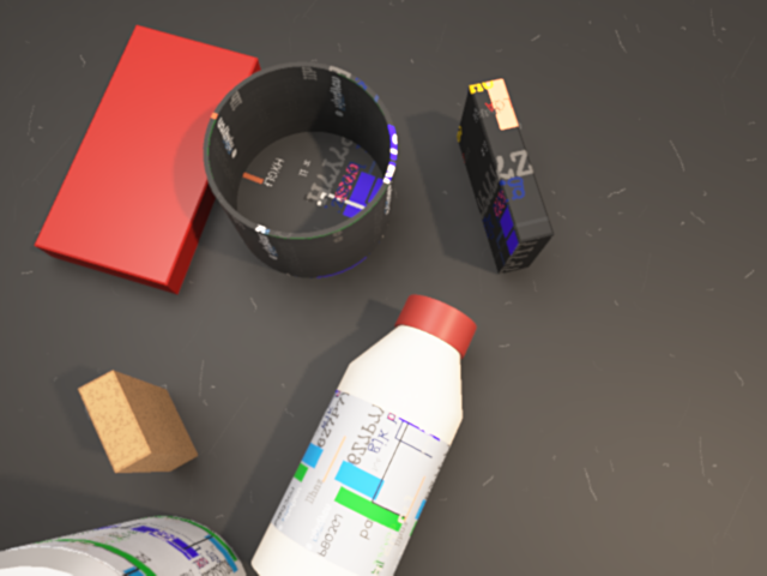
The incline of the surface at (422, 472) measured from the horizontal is 48 degrees.
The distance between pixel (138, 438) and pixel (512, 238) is 154 mm.
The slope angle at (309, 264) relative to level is 89 degrees.
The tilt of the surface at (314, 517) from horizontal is 23 degrees.
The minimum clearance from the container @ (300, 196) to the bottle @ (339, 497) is 30 mm.
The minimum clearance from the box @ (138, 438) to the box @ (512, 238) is 150 mm.
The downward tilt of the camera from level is 75 degrees.
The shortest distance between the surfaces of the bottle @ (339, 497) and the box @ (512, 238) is 33 mm.
